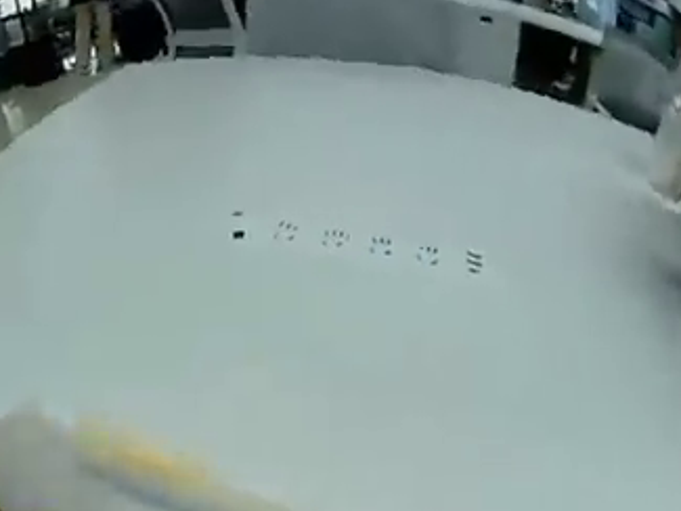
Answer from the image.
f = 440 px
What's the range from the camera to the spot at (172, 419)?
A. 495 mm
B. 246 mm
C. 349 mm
B.
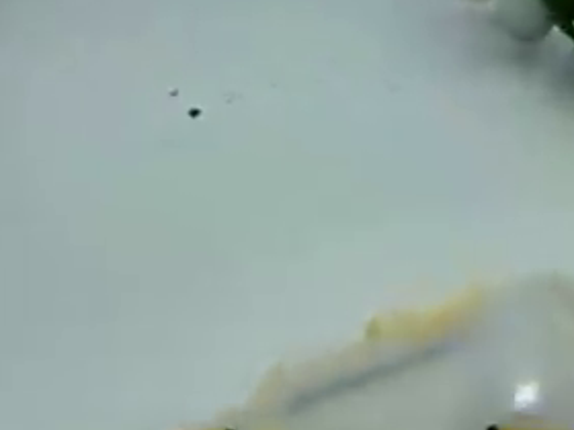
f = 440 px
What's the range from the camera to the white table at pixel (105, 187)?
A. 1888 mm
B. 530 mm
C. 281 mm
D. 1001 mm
C.
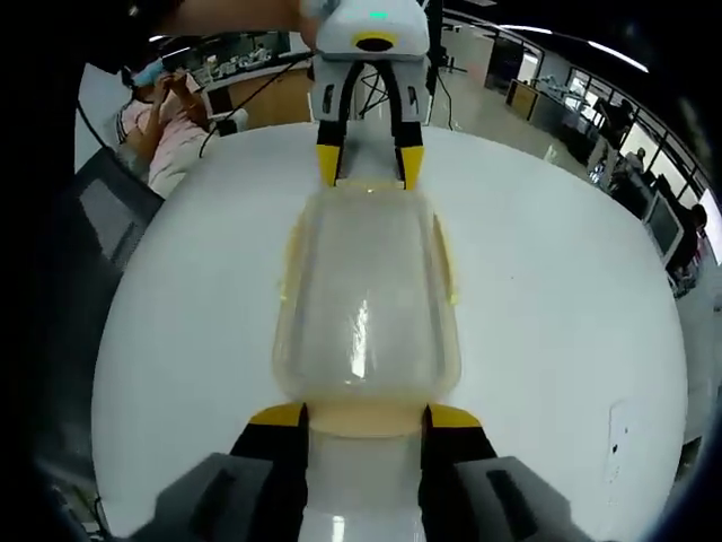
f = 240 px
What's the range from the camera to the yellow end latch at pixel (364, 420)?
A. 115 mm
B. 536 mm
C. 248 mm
A.
